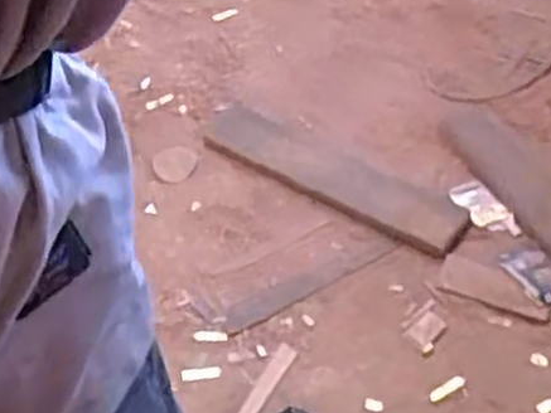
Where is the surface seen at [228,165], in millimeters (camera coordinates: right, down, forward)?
(-87, -77, 1743)

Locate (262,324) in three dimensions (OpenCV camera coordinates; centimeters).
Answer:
(-2.1, 19.0, 151.9)

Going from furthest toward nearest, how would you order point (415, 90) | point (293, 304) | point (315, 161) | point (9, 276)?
point (415, 90), point (315, 161), point (293, 304), point (9, 276)

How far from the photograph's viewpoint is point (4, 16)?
12.79 inches

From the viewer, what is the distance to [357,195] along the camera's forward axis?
1693mm

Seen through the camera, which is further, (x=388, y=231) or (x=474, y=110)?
(x=474, y=110)

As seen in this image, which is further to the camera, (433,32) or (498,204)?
(433,32)

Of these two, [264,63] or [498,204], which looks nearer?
[498,204]

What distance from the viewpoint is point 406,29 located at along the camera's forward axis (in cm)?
208.2

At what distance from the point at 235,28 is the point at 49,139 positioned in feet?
5.504

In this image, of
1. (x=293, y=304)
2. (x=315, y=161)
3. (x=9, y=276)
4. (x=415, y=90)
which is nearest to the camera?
(x=9, y=276)

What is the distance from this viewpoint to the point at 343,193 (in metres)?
1.698

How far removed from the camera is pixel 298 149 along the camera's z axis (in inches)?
70.88

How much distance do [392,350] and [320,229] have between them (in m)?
0.260

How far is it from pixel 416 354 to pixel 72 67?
1.080m

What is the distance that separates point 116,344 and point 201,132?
1.252 meters

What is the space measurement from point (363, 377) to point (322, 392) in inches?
2.77

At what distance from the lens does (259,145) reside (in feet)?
5.921

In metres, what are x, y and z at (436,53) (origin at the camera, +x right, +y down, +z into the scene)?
(0.342, -0.327, 2.014)

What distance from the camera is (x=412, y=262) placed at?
1607mm

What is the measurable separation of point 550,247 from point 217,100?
2.334ft

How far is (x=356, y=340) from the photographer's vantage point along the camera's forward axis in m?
1.511

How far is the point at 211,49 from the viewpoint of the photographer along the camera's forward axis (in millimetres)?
2046
